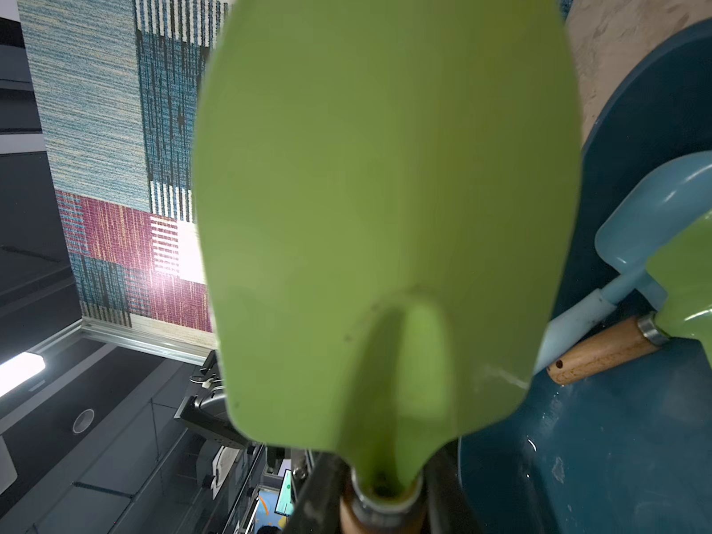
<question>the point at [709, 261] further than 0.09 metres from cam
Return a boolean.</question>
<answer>true</answer>
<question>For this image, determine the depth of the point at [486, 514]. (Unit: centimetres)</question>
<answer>approximately 26.5 centimetres</answer>
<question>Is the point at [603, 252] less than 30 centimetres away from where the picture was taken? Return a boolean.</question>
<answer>true</answer>
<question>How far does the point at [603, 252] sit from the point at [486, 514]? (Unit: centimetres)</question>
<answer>approximately 23.6 centimetres</answer>
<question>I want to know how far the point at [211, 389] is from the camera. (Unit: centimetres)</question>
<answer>approximately 40.1 centimetres</answer>
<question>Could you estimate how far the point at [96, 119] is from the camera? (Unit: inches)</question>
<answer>approximately 25.8 inches</answer>
